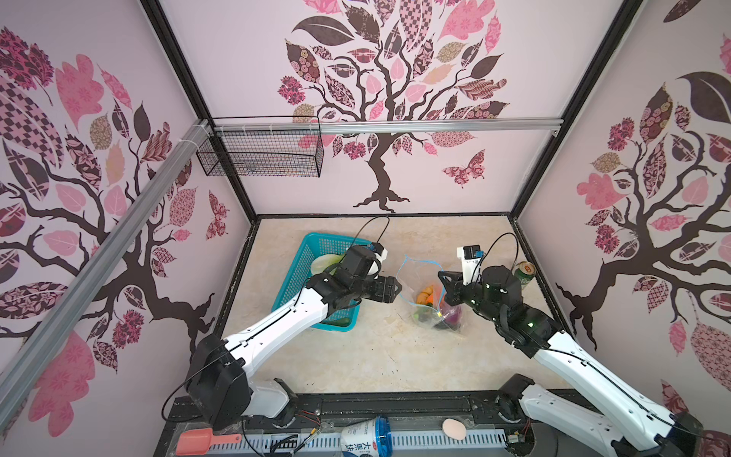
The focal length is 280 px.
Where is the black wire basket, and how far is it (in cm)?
(236, 146), 96.5 cm
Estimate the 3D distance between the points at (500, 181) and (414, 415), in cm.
93.8
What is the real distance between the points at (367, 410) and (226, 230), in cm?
80.9
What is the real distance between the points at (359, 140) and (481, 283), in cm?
68.8
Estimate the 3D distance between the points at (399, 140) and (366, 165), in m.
0.167
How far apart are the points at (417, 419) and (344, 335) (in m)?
0.316
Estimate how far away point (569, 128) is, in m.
0.930
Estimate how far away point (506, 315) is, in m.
0.546
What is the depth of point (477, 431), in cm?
73.1
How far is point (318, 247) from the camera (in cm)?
106.2
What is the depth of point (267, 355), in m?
0.468
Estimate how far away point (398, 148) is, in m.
1.042
